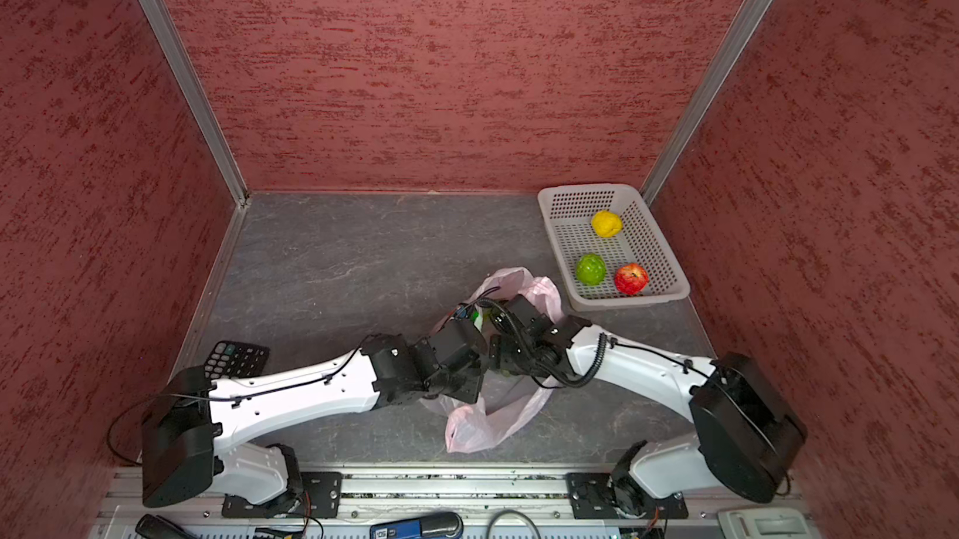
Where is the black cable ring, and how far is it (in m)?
(510, 511), 0.732 m
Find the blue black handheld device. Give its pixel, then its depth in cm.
(429, 527), 67.5 cm
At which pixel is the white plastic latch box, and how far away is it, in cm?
(747, 528), 69.8 cm
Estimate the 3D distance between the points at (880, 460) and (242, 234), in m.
1.320
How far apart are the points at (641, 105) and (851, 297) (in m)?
0.579
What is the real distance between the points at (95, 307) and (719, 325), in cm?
127.0
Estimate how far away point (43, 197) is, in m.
0.623
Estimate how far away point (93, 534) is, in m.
0.720
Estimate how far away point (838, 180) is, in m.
0.700
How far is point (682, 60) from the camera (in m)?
0.969
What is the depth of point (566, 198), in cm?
113.2
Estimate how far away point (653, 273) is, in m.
1.019
